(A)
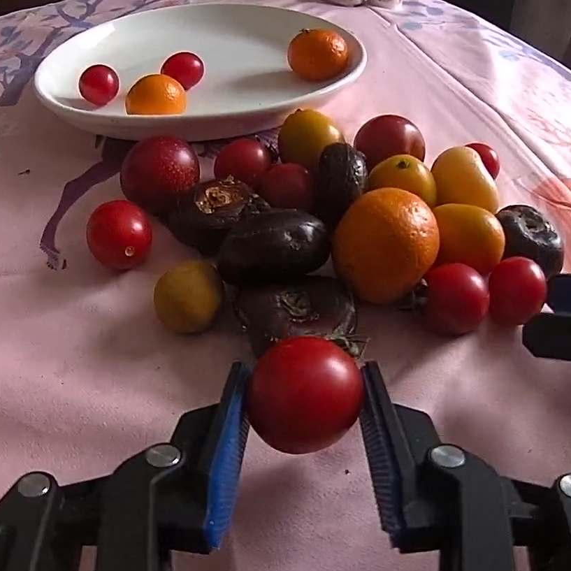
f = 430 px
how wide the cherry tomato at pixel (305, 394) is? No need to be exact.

Roughly 30 mm.

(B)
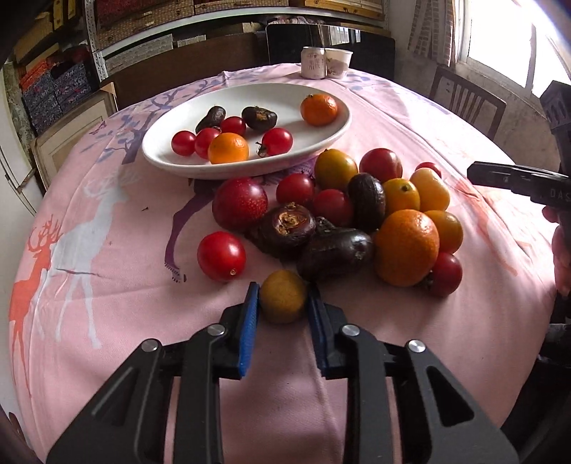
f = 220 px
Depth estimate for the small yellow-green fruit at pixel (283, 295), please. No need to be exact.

Close to 108 mm.

